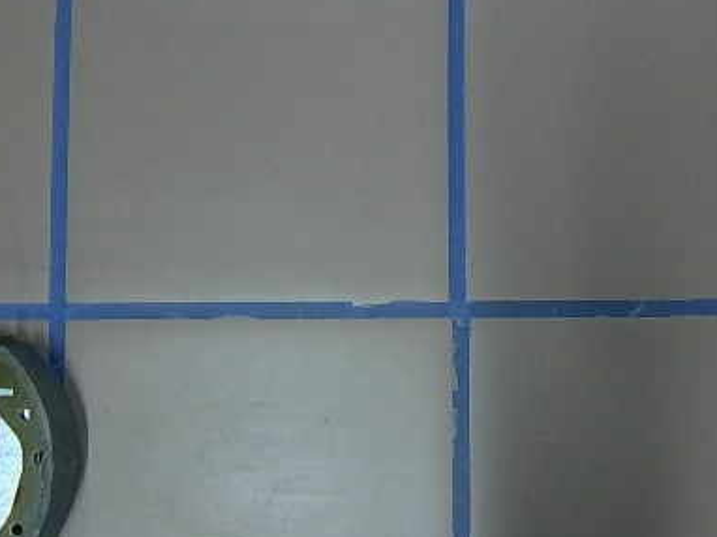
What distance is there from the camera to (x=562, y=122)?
50.5 cm

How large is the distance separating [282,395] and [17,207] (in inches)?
7.73

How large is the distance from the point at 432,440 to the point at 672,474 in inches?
5.47

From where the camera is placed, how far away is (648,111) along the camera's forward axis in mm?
499

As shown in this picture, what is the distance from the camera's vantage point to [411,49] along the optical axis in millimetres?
519

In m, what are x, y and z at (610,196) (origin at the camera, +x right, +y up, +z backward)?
(0.148, 0.042, -0.499)

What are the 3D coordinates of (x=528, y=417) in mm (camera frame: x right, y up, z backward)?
(98, -86, -499)

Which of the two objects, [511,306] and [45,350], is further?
[45,350]

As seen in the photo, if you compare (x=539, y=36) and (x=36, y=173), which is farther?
(x=36, y=173)

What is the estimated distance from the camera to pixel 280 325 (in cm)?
52.0

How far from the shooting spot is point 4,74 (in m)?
0.548

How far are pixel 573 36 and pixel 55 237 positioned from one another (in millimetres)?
332

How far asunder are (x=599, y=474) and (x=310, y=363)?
0.179 meters

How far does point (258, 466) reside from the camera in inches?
20.35

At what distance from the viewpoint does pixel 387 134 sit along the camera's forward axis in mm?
518

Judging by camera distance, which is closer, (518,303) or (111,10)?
(518,303)

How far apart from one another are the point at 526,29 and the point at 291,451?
285mm

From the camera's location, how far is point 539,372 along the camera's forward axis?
49.9cm

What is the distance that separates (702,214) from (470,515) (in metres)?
0.220

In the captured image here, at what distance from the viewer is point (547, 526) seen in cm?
49.4

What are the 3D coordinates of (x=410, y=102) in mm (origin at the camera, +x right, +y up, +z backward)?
(31, 99, -517)
